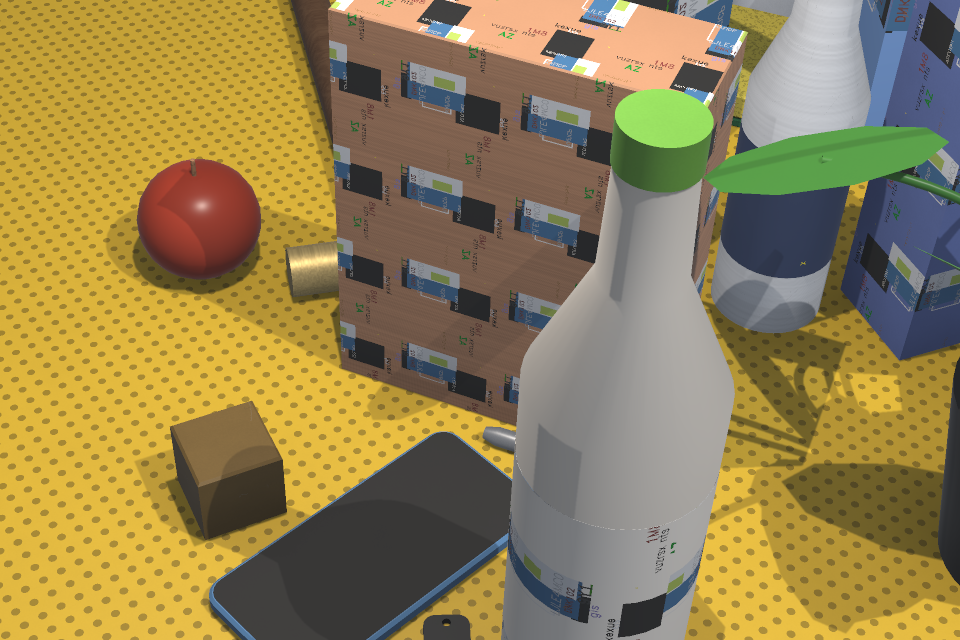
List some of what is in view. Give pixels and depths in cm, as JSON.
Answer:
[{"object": "cube", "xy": [229, 469], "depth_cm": 71.1}, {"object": "bottle", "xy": [623, 407], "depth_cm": 52.2}]

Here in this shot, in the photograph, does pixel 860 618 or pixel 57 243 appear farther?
pixel 57 243

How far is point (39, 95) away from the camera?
979 mm

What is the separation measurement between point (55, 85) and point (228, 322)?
0.816ft

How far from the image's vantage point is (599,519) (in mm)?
552

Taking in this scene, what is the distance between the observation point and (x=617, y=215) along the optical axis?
1.615 ft

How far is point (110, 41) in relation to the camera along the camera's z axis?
1.024 metres

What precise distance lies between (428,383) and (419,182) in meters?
0.128

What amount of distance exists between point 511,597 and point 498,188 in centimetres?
18.1

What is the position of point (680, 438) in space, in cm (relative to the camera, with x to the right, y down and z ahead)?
(6.8, 4.0, 53.0)

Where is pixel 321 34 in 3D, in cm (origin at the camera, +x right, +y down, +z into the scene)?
(-10.0, -18.0, 99.3)

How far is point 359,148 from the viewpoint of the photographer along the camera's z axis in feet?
2.329

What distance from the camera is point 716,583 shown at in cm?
72.4

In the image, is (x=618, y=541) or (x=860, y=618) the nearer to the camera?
(x=618, y=541)

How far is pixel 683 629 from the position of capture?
0.629 m

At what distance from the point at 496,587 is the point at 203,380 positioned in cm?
19.6

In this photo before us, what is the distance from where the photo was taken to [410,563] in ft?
2.351

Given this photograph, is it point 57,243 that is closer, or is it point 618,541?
point 618,541
